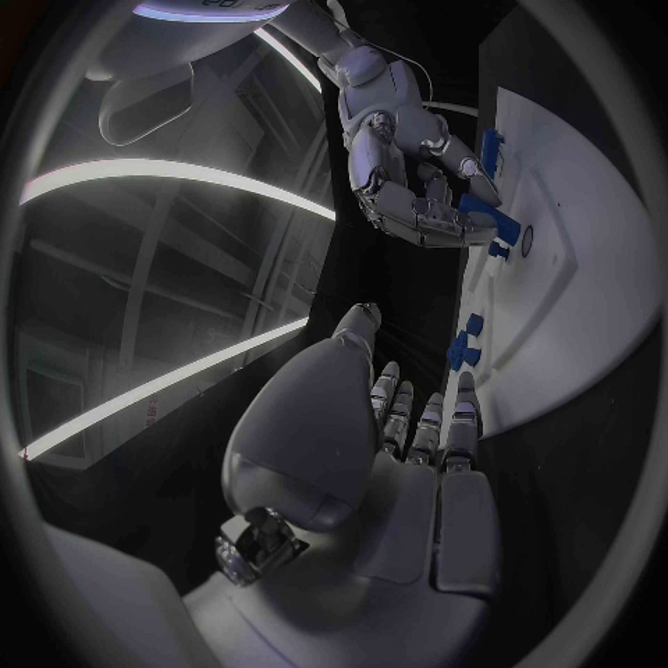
**Question:** Camera-to-point [486, 372] range? Say it as you would aloud.
**Answer:** Thirteen centimetres.

**Question:** I need the actual distance from point [473, 319] to point [508, 369], not the on-screen one. Say it as you would aloud.
**Answer:** Eight centimetres.

**Question:** What's farther from the viewpoint: point [473, 319] or point [508, 369]?
**Answer:** Point [473, 319].

